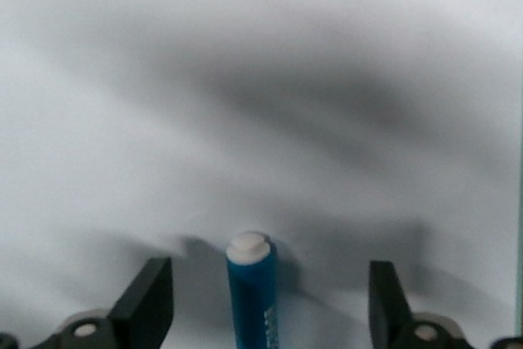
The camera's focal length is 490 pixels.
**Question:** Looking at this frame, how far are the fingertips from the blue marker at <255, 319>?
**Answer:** roughly 0.6 inches

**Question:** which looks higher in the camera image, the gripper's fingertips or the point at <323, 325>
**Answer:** the gripper's fingertips

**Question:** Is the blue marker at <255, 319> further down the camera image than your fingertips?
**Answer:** yes

